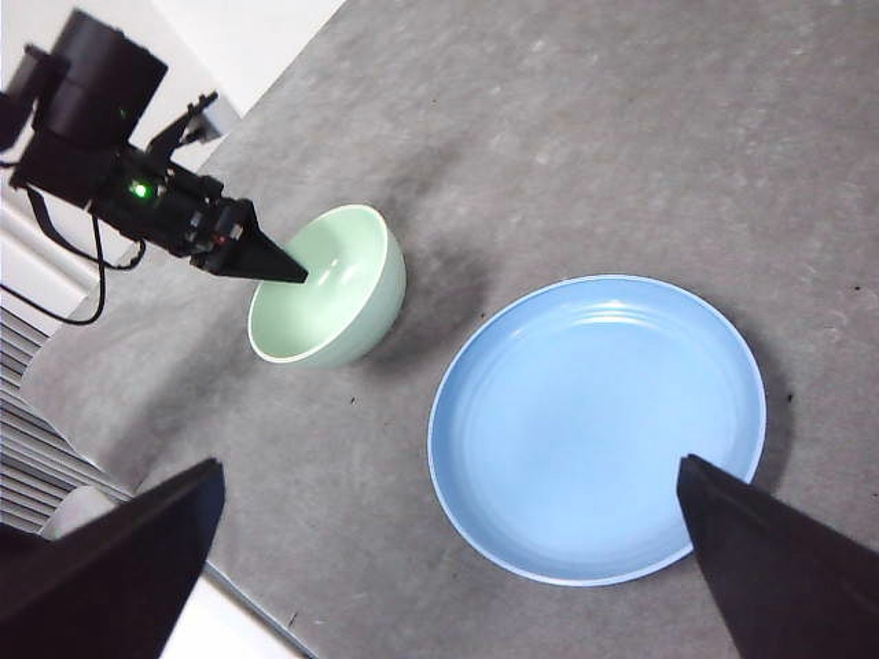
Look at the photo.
In the frame, are the jaws right or left of the green bowl at x=324, y=321? Right
Pretend the robot grabs the green bowl at x=324, y=321 and brings it to the blue plate at x=572, y=404. Does the gripper carry it left or right in the frame? Right
Would the fingertips stop short of being level with the blue plate at x=572, y=404 if the gripper moved 20 centimeters the way it points? Yep
